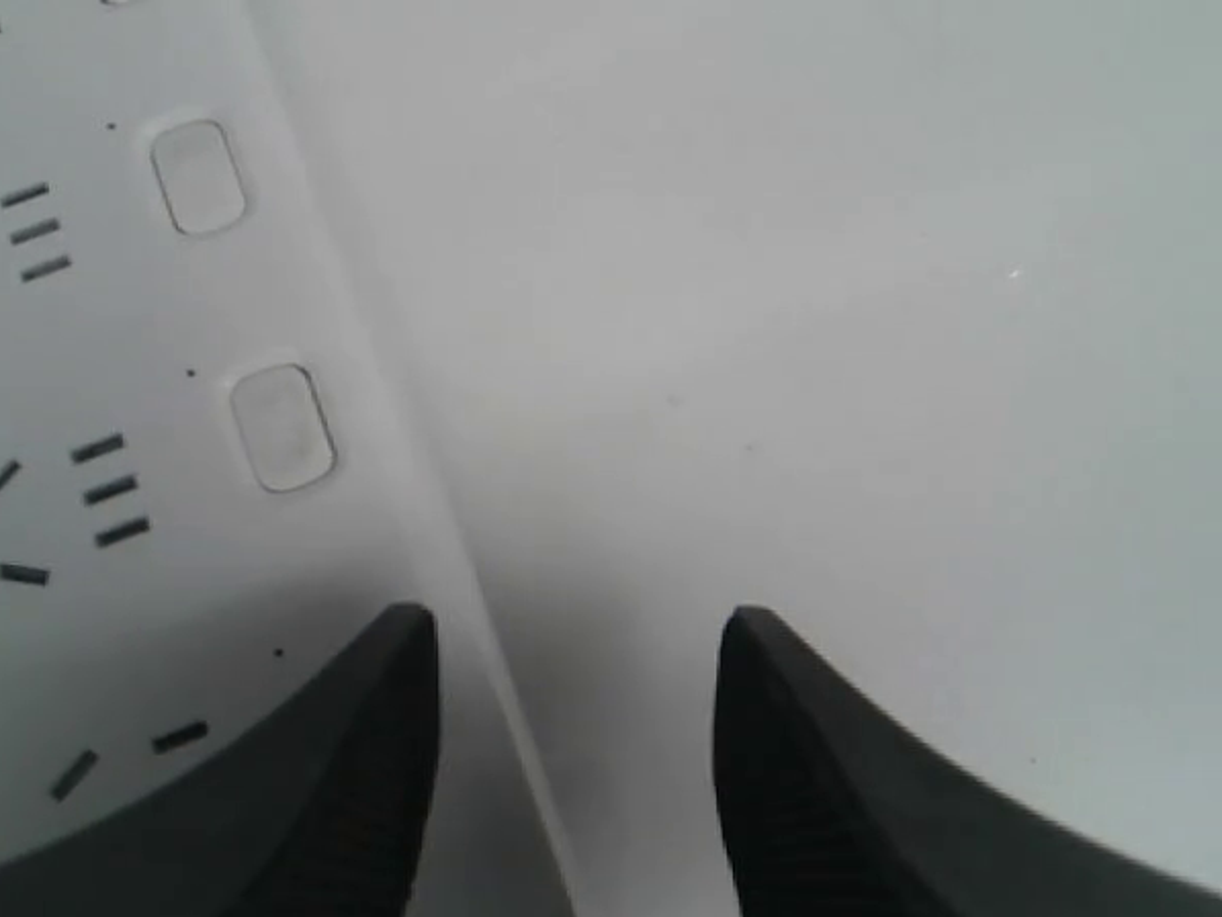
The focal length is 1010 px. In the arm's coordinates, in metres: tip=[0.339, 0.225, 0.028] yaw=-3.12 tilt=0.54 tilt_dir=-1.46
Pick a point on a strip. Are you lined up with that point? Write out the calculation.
Strip: pixel (9, 471)
Spot straight below the gripper: (580, 714)
Offset right in the image: about -0.076 m
Offset up in the image: about 0.032 m
Image right, in the arm's axes = (cos(yaw), sin(yaw)) = (cos(-3.12), sin(-3.12)) = (-1.000, -0.022)
Image up, in the arm's axes = (-sin(yaw), cos(yaw)) = (0.022, -1.000)
Move = offset right * image right + offset up * image up = -0.076 * (-1.000, -0.022) + 0.032 * (0.022, -1.000) = (0.077, -0.030) m
Target = tip + move = (0.339, 0.225) + (0.077, -0.030) = (0.416, 0.195) m
Length of the move = sqrt(0.077^2 + (-0.030)^2) = 0.083 m
Lined up (within 0.02 m)? 0.083 >= 0.02, so no
